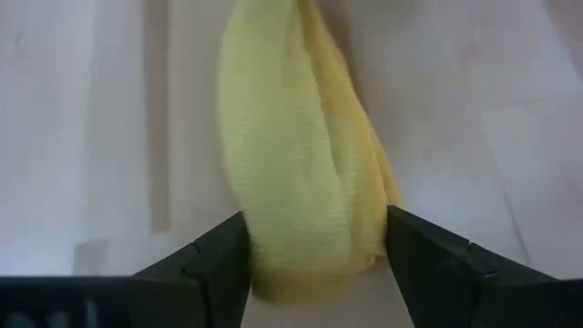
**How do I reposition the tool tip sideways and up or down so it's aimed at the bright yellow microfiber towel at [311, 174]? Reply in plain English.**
You'd go 4 millimetres left and 17 millimetres up.

